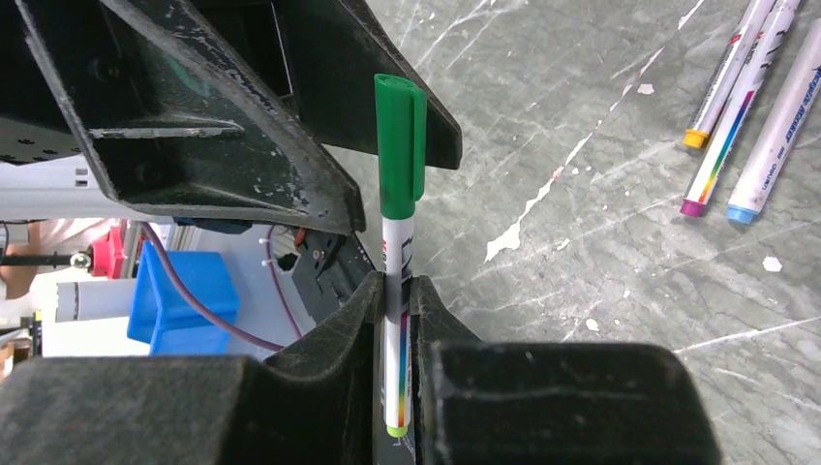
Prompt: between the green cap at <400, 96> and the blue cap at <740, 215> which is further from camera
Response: The blue cap.

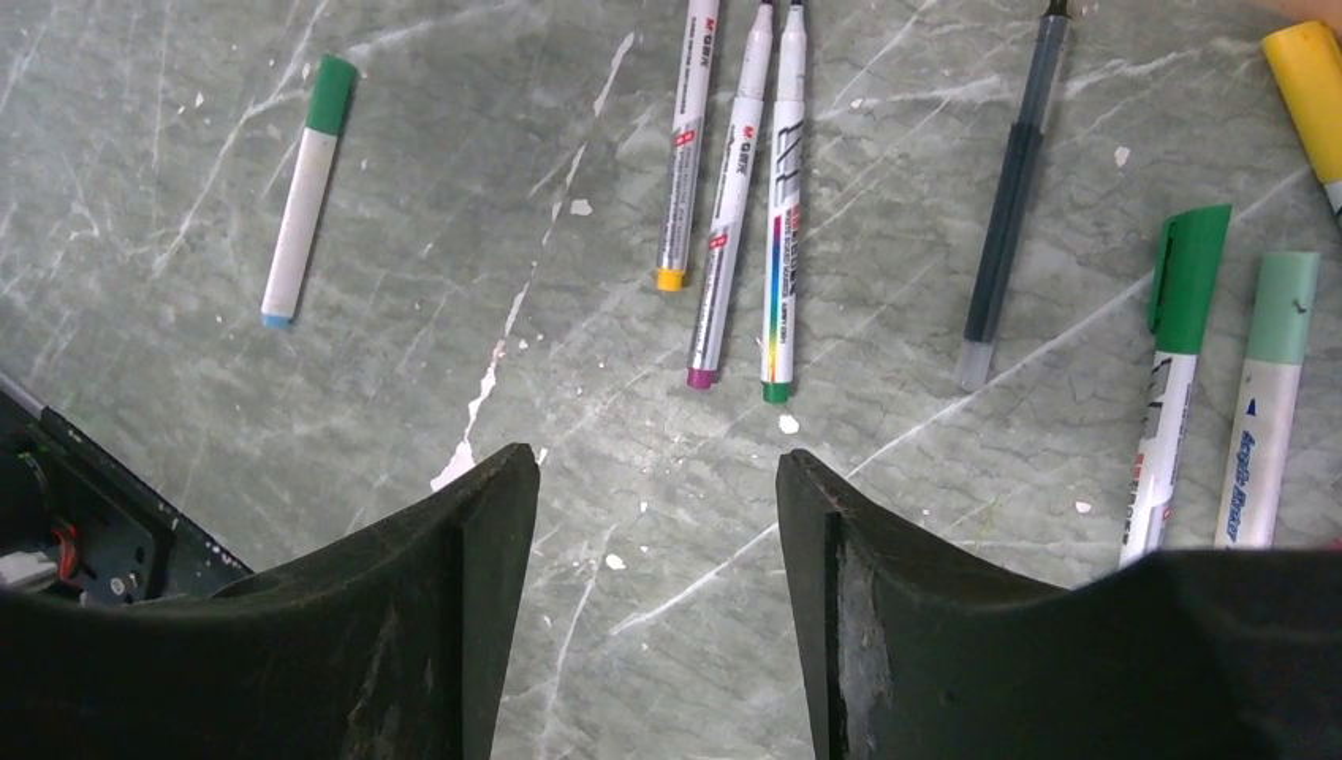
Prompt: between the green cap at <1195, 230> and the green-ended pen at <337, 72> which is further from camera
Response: The green-ended pen.

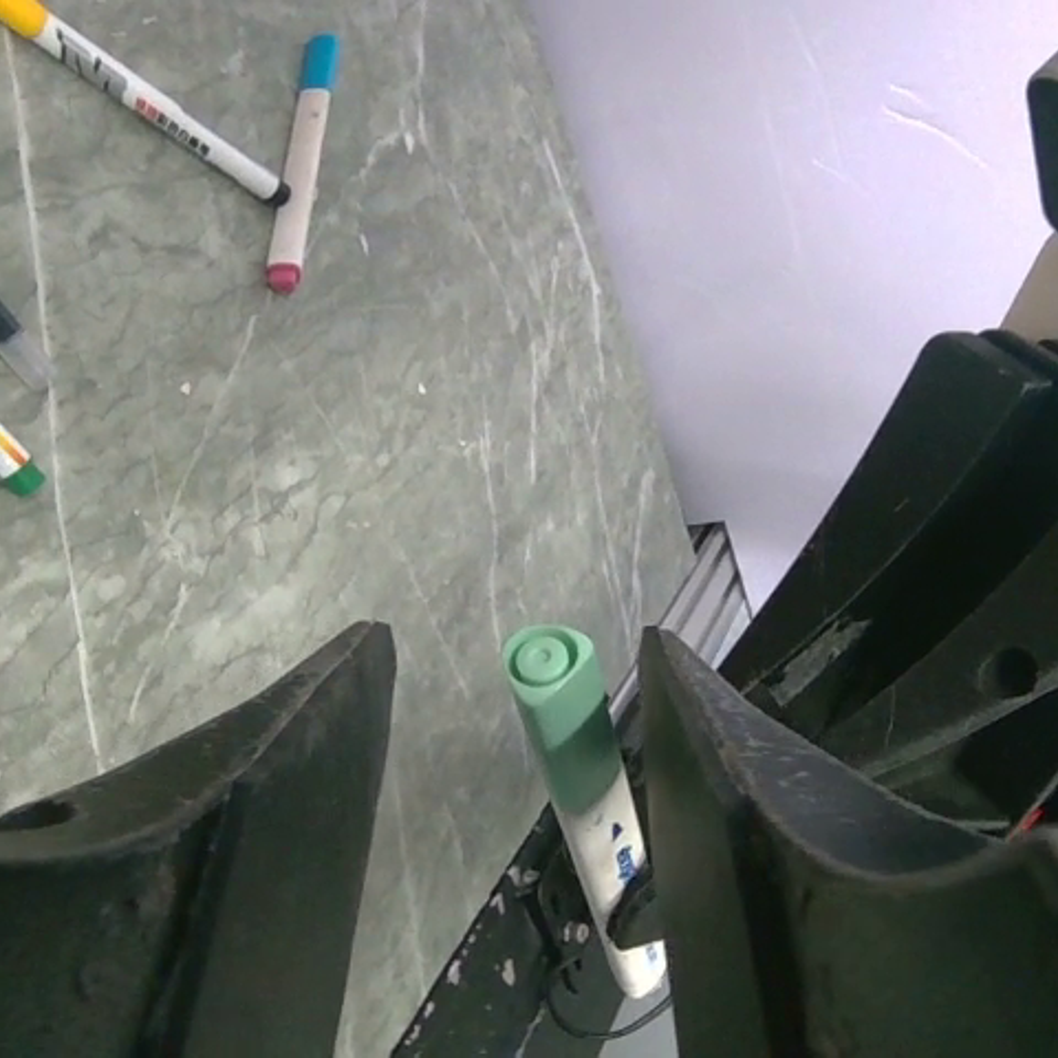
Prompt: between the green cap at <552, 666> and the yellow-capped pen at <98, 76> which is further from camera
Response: The yellow-capped pen.

